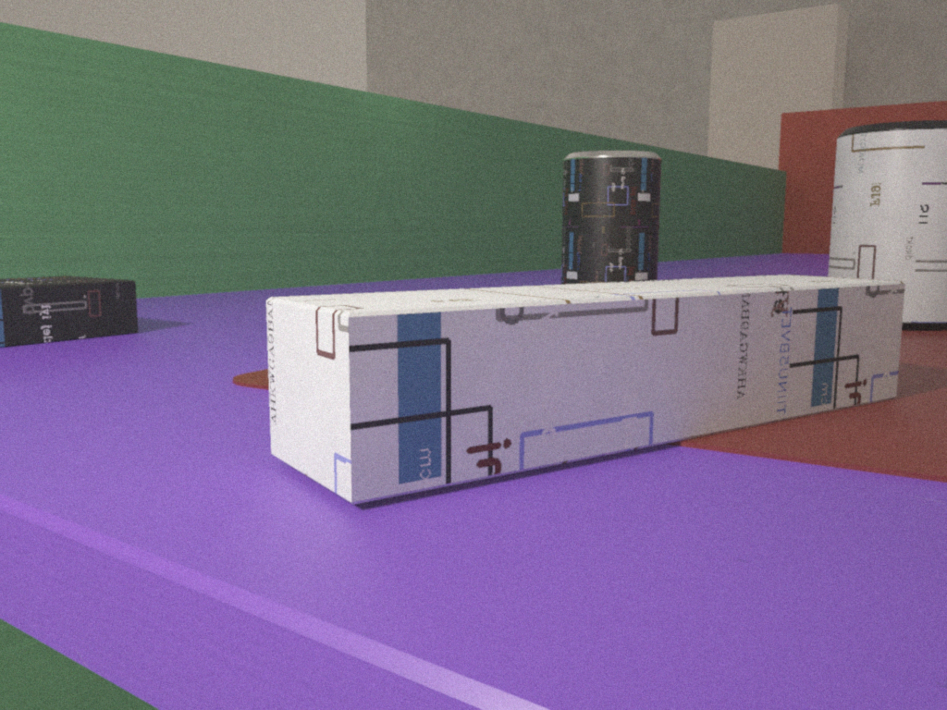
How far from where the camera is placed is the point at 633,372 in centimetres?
20.2

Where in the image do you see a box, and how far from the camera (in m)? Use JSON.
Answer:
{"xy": [560, 372], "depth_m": 0.190}

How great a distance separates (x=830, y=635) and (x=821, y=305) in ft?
0.478

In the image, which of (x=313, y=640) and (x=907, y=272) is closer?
(x=313, y=640)

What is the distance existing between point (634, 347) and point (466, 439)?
5.1cm

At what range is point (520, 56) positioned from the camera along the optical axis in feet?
13.993

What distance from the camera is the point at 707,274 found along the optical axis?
1.052 m

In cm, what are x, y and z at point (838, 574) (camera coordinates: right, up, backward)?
(5.9, -3.5, -13.6)

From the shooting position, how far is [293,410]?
18.5 cm

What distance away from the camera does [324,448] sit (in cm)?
17.3

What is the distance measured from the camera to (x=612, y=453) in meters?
0.203

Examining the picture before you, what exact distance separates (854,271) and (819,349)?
0.822ft

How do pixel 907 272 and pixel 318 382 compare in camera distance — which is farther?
pixel 907 272

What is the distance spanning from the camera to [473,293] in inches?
8.15

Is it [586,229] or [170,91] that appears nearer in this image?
[586,229]

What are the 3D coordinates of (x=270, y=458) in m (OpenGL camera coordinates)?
(-0.049, -0.025, -0.203)

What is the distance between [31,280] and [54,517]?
0.313 m

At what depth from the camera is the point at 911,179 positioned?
17.33 inches
